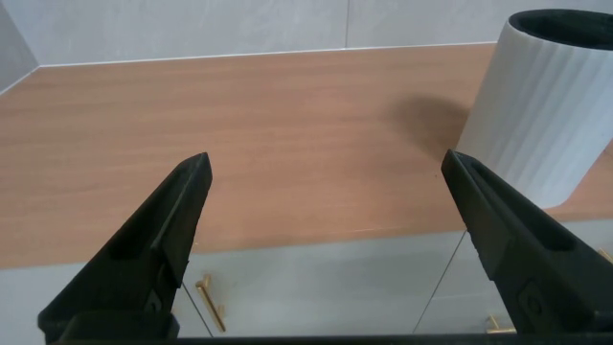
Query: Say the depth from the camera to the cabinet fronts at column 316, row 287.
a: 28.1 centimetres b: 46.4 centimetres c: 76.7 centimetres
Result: b
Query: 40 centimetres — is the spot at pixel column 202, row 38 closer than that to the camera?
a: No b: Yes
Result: a
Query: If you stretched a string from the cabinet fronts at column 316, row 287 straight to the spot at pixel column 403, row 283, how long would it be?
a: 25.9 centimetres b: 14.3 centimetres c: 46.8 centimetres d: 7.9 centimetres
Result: b
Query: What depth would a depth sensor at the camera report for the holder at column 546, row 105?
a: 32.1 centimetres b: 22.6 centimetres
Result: a
